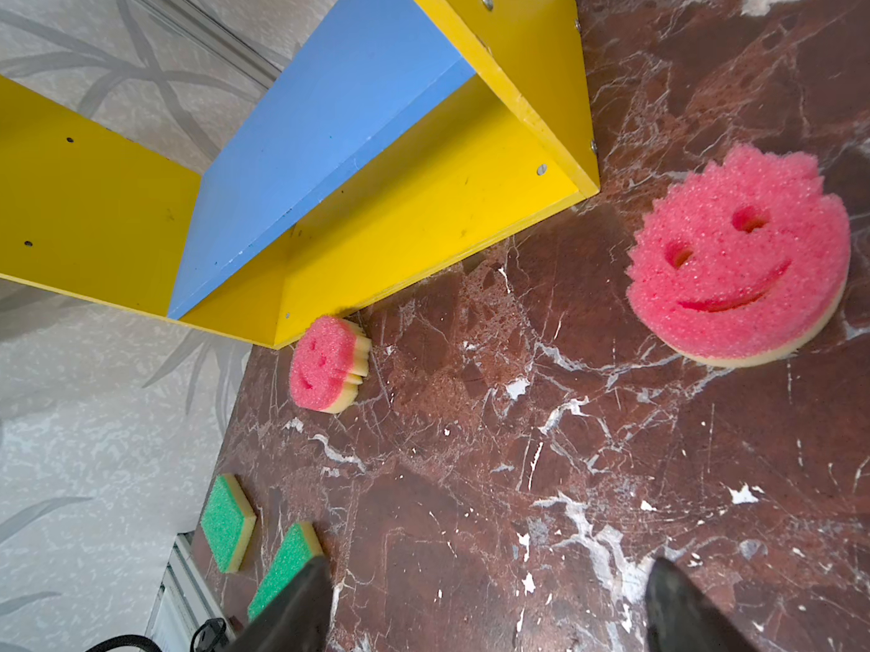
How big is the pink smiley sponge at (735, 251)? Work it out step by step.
Physical span ≈ 10.3 cm
Edge pixels: (688, 175), (796, 349)
Span in pixels = √((796 − 688)² + (349 − 175)²) = 205 px
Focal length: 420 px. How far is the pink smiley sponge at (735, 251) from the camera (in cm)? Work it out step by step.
Distance from the camera = focal length × physical span ÷ span in pixels = 420 × 10.3 ÷ 205 = 21.1 cm
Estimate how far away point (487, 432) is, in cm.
33.2
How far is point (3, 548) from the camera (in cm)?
55.5
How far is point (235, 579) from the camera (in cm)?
53.2
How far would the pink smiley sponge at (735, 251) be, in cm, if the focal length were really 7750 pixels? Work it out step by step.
Distance from the camera = focal length × physical span ÷ span in pixels = 7750 × 10.3 ÷ 205 = 389.4 cm
